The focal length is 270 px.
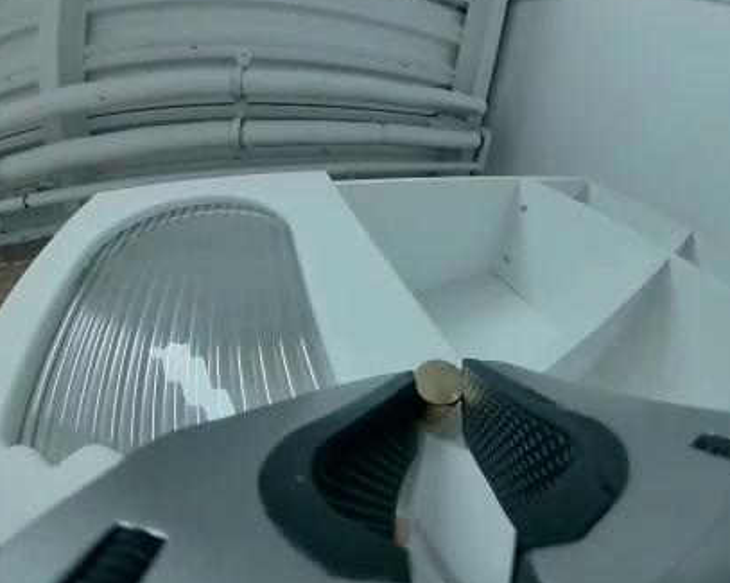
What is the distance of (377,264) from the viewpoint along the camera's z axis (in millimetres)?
174

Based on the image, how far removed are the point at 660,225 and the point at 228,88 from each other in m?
1.212

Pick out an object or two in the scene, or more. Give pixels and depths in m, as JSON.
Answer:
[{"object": "small brass knob", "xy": [438, 386], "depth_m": 0.111}]

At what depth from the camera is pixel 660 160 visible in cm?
45.7

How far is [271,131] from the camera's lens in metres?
0.770

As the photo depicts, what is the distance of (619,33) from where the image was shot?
384mm

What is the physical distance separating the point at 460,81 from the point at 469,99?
1.298ft

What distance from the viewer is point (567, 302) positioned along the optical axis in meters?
0.425

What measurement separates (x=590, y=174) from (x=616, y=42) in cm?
53.3

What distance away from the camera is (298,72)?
0.689 m

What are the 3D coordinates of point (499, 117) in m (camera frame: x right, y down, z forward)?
(0.636, -0.858, 1.041)

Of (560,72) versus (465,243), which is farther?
(560,72)

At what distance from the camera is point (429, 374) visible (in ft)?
0.370

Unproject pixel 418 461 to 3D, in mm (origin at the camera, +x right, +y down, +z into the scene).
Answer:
(20, 77, 116)

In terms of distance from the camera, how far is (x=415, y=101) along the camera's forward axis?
818 millimetres

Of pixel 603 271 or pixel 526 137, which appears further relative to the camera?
pixel 526 137

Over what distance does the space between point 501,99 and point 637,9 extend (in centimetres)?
74.6

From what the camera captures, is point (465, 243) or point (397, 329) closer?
point (397, 329)
